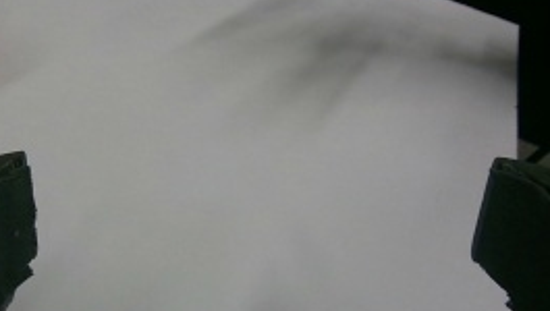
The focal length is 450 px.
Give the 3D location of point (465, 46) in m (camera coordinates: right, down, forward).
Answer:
(0.178, -0.103, 0.455)

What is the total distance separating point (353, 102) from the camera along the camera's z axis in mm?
331

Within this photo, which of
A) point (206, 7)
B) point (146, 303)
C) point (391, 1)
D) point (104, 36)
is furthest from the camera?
point (391, 1)

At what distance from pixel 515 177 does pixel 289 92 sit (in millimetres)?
243

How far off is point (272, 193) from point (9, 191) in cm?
17.3

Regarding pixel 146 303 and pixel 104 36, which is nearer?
pixel 146 303

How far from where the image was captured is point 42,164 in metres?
0.212

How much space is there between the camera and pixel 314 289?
20.3 cm

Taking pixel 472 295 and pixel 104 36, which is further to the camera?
pixel 104 36

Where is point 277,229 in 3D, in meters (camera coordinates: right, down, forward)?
(0.000, 0.036, 0.223)

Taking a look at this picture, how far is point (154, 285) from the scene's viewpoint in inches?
7.15

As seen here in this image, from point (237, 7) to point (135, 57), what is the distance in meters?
0.137

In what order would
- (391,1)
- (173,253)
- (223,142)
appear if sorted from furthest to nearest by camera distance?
(391,1), (223,142), (173,253)

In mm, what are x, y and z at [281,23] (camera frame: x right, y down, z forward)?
(4, -117, 402)

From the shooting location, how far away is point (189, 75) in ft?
1.002

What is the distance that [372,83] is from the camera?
1.174ft

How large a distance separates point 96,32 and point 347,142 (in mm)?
198

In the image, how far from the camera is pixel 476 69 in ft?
1.387

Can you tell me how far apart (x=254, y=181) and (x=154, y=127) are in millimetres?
67

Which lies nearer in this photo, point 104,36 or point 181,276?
point 181,276

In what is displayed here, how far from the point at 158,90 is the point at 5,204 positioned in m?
0.220

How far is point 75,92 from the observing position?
26.2 centimetres

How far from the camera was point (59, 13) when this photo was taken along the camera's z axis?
328 mm
